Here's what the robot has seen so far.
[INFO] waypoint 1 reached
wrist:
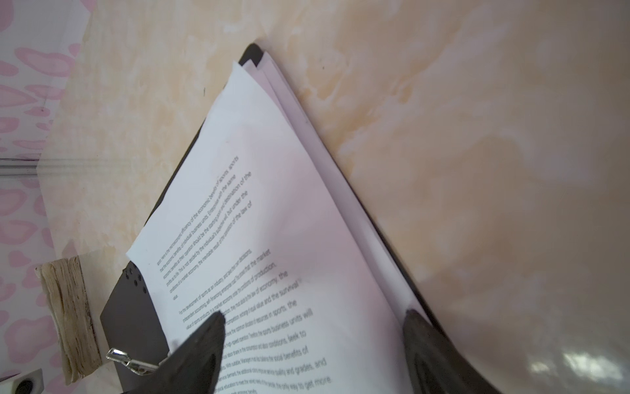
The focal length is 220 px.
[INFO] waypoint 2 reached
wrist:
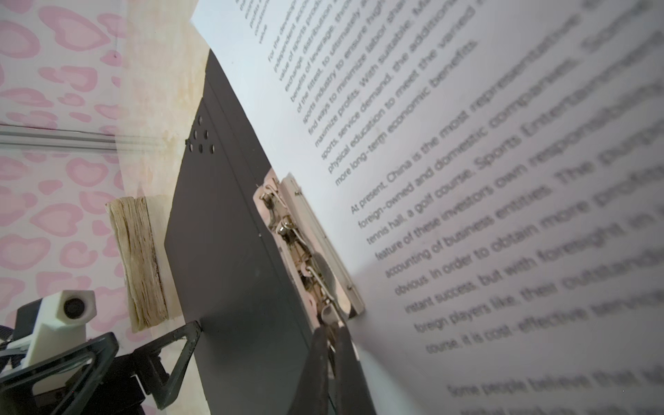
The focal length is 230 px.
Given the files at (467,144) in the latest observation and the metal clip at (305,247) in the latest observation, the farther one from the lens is the metal clip.
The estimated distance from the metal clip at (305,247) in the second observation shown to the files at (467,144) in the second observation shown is eight centimetres.
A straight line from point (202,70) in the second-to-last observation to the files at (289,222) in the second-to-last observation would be twelve centimetres long.
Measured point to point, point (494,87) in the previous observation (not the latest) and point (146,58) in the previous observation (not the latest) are twenty-five centimetres apart.
